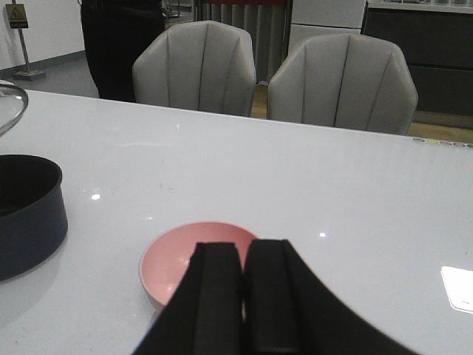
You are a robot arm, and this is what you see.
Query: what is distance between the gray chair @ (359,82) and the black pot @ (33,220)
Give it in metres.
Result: 1.065 meters.
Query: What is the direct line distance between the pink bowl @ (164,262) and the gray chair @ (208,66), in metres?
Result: 1.085 meters.
